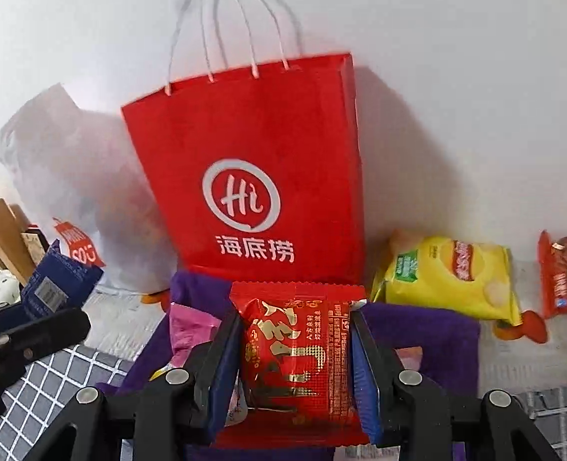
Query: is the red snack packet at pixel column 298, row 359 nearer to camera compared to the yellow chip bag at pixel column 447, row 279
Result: yes
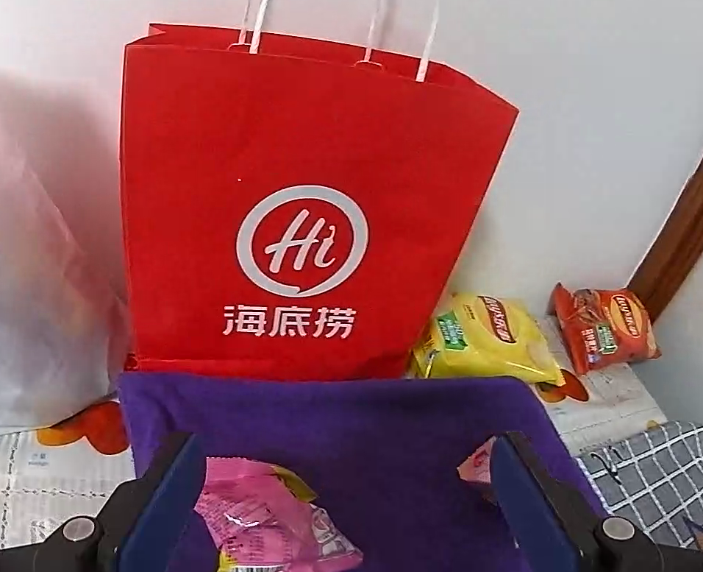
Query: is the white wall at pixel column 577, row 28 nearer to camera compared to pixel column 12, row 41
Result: no
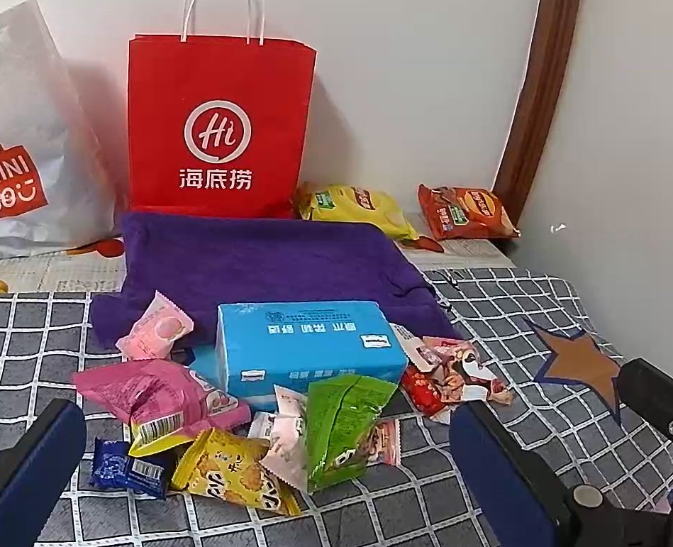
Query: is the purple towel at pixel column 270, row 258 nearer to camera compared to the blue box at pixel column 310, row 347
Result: no
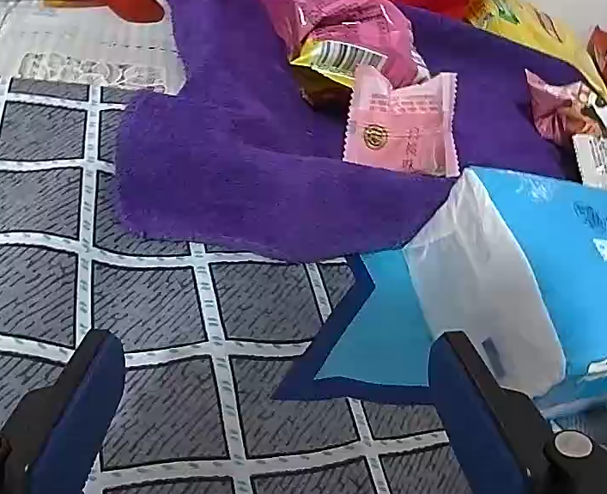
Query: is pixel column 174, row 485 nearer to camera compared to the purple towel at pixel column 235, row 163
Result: yes
